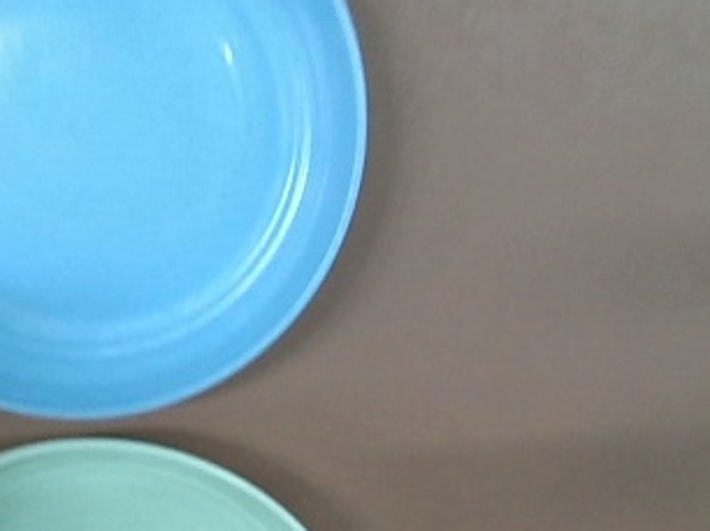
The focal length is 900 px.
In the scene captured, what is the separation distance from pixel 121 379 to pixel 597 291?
6.84 inches

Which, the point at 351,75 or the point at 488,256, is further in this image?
the point at 488,256

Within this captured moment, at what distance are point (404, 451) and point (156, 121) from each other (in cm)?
15.1

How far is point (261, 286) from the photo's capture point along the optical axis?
1.004ft

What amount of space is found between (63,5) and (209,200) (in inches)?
3.20

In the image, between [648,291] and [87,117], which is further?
[648,291]

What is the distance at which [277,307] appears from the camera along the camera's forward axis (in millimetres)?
301

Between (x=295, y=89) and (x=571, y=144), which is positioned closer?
(x=295, y=89)

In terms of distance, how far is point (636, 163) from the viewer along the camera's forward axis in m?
0.331

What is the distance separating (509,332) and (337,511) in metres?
0.093

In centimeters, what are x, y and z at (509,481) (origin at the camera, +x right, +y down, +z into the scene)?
(5.8, 8.2, 34.5)

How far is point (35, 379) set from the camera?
0.304 meters

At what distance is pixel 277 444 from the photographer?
33.5 centimetres

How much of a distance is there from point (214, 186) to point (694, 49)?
17.1 centimetres

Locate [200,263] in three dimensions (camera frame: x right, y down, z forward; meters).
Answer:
(-0.054, -0.001, 0.311)

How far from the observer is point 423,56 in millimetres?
319

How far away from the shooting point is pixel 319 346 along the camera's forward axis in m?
0.330

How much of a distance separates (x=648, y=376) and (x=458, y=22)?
0.480 ft

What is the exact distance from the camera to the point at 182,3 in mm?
301

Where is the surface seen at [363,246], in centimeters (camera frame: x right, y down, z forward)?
(0.2, -0.6, 32.6)

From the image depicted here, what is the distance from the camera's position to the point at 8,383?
0.987 feet
